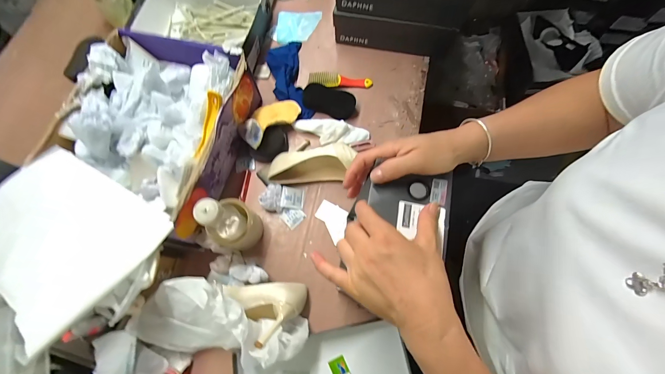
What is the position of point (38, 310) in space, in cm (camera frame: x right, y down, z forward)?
(-43.5, 18.4, 42.6)

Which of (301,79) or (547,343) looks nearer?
(547,343)

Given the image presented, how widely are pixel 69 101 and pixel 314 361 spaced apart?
68.6 centimetres

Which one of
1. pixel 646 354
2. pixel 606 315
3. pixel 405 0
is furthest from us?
pixel 405 0

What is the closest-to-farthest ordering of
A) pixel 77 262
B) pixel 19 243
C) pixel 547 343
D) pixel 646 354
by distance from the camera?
pixel 646 354
pixel 547 343
pixel 77 262
pixel 19 243

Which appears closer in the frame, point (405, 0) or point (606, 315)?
point (606, 315)

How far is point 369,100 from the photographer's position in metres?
0.715

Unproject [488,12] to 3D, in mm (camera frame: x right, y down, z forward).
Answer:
(569, -639, 1050)

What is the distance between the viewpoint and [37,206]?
1.740 feet

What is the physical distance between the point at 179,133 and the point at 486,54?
1136 millimetres

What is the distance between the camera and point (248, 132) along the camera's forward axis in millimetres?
626

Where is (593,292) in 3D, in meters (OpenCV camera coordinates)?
(0.190, 0.077, 0.209)

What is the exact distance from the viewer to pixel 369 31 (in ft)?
2.326

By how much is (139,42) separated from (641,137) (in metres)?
0.826

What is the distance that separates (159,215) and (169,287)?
11.8 cm

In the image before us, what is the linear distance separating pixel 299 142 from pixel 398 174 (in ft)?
1.297

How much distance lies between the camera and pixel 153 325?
1.595ft

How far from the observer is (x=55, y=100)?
730 mm

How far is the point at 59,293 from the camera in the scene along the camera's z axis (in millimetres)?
437

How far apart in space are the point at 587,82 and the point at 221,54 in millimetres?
601

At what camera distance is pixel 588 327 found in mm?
206

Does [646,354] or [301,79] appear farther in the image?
[301,79]

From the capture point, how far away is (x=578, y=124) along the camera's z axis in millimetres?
326
